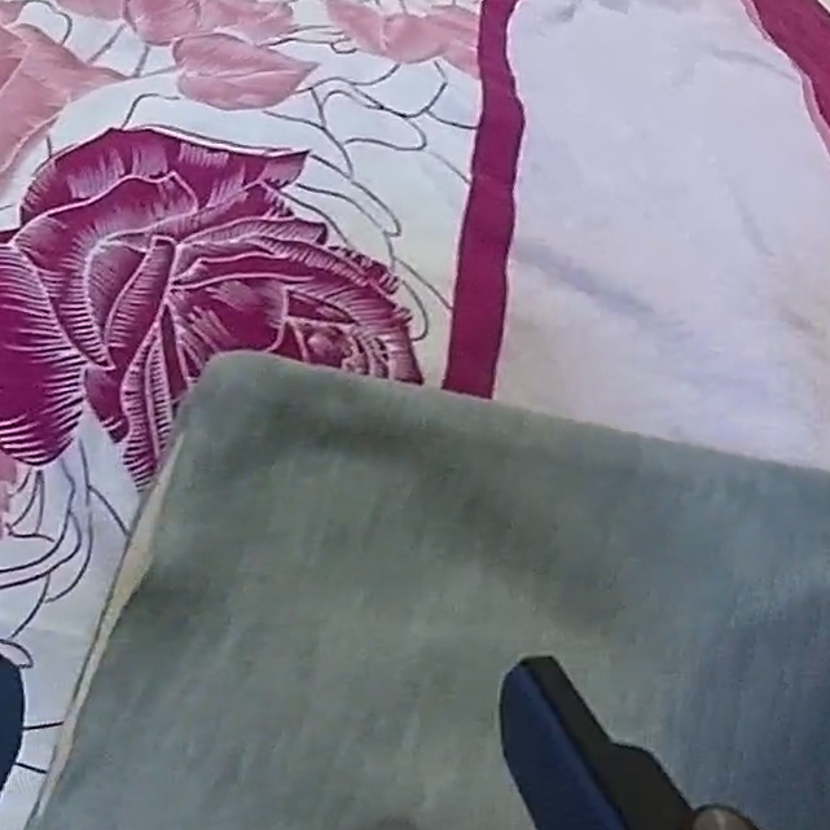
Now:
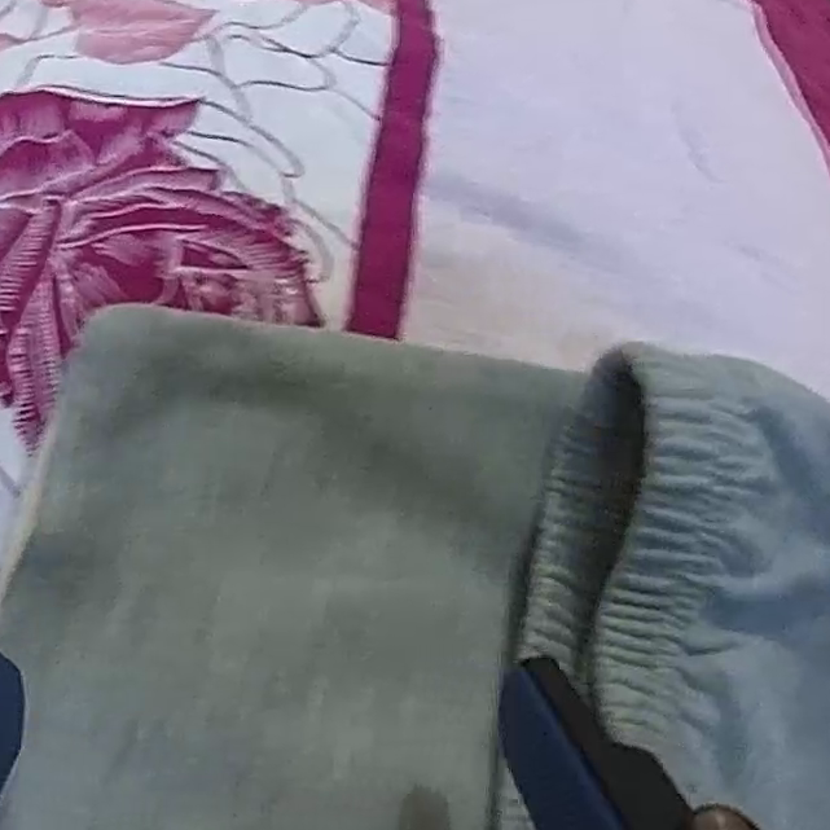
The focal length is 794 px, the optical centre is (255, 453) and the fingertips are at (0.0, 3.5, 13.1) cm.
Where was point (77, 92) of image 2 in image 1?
[183, 134]
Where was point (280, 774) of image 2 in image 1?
[373, 805]
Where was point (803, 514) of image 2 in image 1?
out of view
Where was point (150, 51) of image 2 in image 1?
[252, 98]
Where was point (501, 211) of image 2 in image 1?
[580, 279]
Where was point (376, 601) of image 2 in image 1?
[465, 646]
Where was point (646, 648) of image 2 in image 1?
[698, 701]
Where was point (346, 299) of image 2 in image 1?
[443, 358]
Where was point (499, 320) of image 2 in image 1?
[578, 384]
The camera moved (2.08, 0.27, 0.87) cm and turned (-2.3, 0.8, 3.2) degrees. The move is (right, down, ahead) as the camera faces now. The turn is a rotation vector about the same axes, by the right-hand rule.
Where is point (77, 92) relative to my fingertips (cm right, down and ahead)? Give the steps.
Match in image 1: (183, 134)
Lens distortion: too large to triangulate
Depth: about 20.4 cm
Right of the camera: about -5.0 cm
Down from the camera: about -10.2 cm
Offset = (right, down, depth) - fingertips = (-5.0, -10.2, 20.4) - (0.0, 3.5, 13.1) = (-5.0, -13.7, 7.3) cm
Between the fingers? no
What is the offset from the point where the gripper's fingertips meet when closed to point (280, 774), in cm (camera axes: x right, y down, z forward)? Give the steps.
Match in image 1: (373, 805)
Lens distortion: too large to triangulate
Depth: about 14.1 cm
Right of the camera: about 0.5 cm
Down from the camera: about 6.1 cm
Offset = (right, down, depth) - fingertips = (0.5, 6.1, 14.1) - (0.0, 3.5, 13.1) = (0.5, 2.6, 1.0) cm
Between the fingers? no
